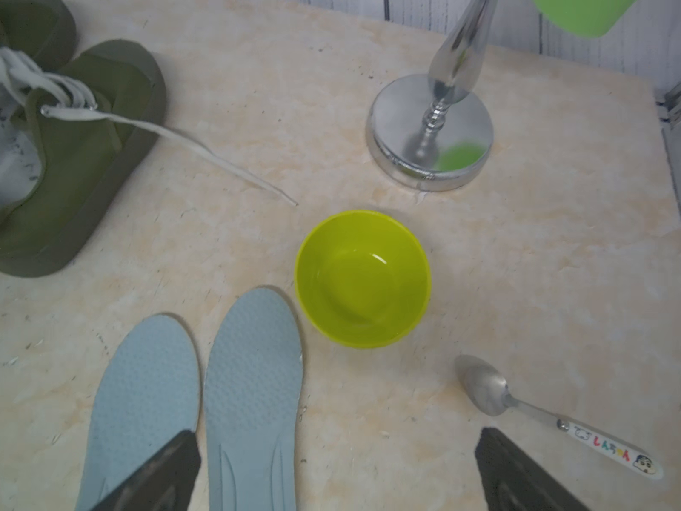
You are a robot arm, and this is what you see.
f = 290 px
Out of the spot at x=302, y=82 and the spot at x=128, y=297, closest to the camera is the spot at x=128, y=297.
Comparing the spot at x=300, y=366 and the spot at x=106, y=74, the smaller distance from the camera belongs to the spot at x=300, y=366.
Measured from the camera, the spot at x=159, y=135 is 0.330 meters away.
